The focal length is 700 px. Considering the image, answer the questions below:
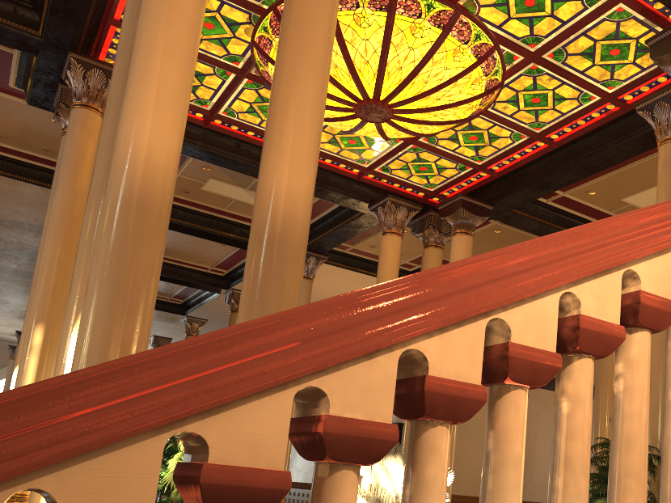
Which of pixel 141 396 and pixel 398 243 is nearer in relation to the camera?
pixel 141 396

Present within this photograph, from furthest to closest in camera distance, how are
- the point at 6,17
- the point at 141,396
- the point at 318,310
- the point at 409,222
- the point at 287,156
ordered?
the point at 409,222 → the point at 6,17 → the point at 287,156 → the point at 318,310 → the point at 141,396

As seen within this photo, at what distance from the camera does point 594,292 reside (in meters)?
1.03

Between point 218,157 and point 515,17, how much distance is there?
5028 millimetres

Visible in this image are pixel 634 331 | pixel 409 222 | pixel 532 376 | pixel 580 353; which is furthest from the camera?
pixel 409 222

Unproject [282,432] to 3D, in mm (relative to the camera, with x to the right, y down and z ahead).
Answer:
(-56, 196, 755)

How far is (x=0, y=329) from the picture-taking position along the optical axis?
2948 cm

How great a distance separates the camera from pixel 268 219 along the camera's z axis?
4.28 meters

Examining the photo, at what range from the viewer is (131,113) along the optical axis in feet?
13.4

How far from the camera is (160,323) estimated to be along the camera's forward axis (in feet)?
81.9

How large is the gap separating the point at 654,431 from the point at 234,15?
20.9ft

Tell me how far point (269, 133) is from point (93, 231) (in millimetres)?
1261

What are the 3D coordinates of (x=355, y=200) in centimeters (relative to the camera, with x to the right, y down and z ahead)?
(33, -81, 1186)

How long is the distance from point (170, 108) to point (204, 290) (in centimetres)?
1570

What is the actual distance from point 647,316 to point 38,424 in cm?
87

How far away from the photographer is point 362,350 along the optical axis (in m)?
0.81

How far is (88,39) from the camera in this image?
903cm

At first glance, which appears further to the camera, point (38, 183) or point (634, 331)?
point (38, 183)

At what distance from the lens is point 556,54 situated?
8.06 metres

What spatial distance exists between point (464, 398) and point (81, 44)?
29.1 ft

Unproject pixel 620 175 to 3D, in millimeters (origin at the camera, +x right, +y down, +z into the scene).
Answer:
(4250, -1151, 10463)

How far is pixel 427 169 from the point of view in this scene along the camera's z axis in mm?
11092

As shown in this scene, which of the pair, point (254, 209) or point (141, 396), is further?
point (254, 209)
